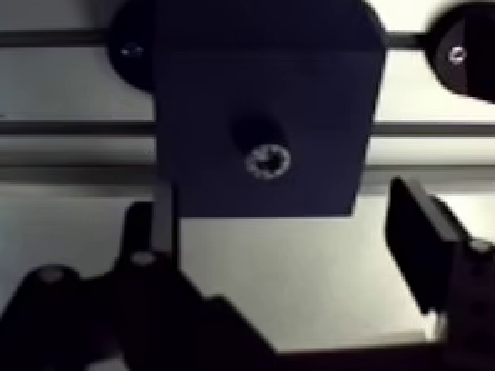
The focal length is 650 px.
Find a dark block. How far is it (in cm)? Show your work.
Pixel: (270, 34)
Opposite edges: (156, 88), (378, 88)
Size in the image = 378 − 156 = 222 px
True size ≈ 7.3 cm
Distance = focal length × true size / size in the image = 650 × 7.3 / 222 = 21.4 cm
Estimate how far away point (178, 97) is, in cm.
20.7
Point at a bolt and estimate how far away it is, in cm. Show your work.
Pixel: (270, 157)
Opposite edges: (244, 162), (290, 162)
Size in the image = 290 − 244 = 46 px
True size ≈ 1.5 cm
Distance = focal length × true size / size in the image = 650 × 1.5 / 46 = 21.2 cm
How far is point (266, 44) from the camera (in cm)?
19.8
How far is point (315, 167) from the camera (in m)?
0.225
